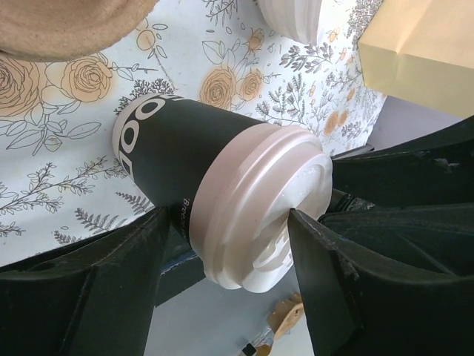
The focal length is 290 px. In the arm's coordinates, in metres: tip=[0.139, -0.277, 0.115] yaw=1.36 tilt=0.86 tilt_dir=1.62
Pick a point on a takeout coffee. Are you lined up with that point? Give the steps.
Takeout coffee: at (229, 172)
Going straight down, the gripper lands at: (228, 215)
Offset right in the image ≈ -0.008 m
Offset up in the image ≈ 0.036 m
Image right, in the arm's axes = (cos(yaw), sin(yaw)) = (cos(1.36), sin(1.36)) = (0.209, 0.978)
Image up, in the arm's axes = (-sin(yaw), cos(yaw)) = (-0.978, 0.209)
Move = offset right × image right + offset up × image up = -0.008 × (0.209, 0.978) + 0.036 × (-0.978, 0.209) = (-0.037, 0.000) m
New position = tip + move = (0.139, -0.277) + (-0.037, 0.000) = (0.102, -0.277) m
Length of the move = √((-0.037)² + 0.000²) = 0.037 m
Lined up (within 0.02 m)? 0.037 ≥ 0.02, so no
